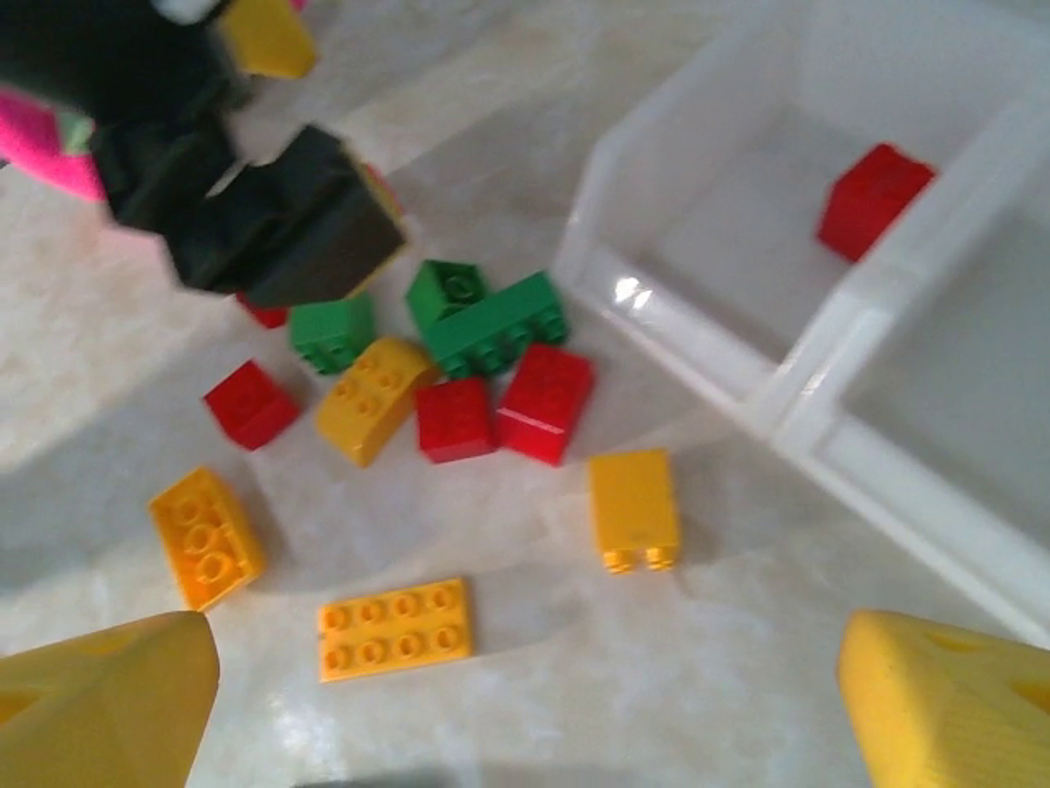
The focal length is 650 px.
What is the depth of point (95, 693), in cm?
6.8
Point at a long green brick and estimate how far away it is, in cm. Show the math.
Pixel: (479, 340)
Edge pixels: (438, 362), (559, 302)
Size in pixels = √((559 - 438)² + (362 - 302)²) = 135 px
Physical size ≈ 6.1 cm
Depth = focal length · physical size / size in pixels = 650 · 6.1 / 135 = 29.4 cm
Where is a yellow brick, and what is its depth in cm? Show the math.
Pixel: (363, 411)
Edge pixels: (335, 445), (414, 347)
Size in pixels = √((414 - 335)² + (445 - 347)²) = 126 px
Physical size ≈ 6.0 cm
Depth = focal length · physical size / size in pixels = 650 · 6.0 / 126 = 31.0 cm
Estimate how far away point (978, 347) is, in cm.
27.2
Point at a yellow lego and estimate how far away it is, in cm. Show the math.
Pixel: (410, 627)
Edge pixels: (321, 644), (467, 616)
Size in pixels = √((467 - 321)² + (644 - 616)²) = 149 px
Physical size ≈ 6.4 cm
Depth = focal length · physical size / size in pixels = 650 · 6.4 / 149 = 27.9 cm
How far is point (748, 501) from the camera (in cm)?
27.0
